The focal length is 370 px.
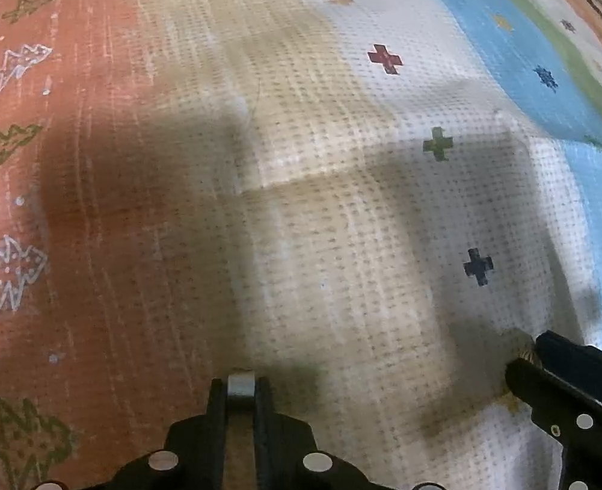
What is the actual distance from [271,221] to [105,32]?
143 mm

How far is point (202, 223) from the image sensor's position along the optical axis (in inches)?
5.05

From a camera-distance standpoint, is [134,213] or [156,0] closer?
[134,213]

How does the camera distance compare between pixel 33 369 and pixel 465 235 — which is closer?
pixel 33 369

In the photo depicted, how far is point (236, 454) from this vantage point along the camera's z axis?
10.4cm

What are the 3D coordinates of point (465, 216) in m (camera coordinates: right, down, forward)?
(0.071, -0.014, 0.149)

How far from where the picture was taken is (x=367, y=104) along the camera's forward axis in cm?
15.8

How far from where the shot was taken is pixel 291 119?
5.83 inches

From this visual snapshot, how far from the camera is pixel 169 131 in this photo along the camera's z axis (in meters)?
0.139

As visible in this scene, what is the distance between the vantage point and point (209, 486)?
62 millimetres

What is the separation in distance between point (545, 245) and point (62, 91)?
0.786 ft

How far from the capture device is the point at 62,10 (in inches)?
6.28

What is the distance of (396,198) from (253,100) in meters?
0.071

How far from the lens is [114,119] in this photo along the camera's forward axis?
136 mm

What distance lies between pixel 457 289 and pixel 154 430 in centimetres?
12.3

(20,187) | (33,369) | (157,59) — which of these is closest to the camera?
(33,369)

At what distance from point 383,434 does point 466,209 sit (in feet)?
0.321

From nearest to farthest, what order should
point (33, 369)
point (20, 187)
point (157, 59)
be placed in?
point (33, 369), point (20, 187), point (157, 59)

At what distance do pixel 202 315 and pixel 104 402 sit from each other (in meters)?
0.045

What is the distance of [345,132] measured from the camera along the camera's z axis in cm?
15.0

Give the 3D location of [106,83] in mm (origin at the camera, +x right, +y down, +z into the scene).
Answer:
(-85, -79, 144)

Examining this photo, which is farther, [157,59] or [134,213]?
[157,59]

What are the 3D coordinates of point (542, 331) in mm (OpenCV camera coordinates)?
(112, 33, 139)
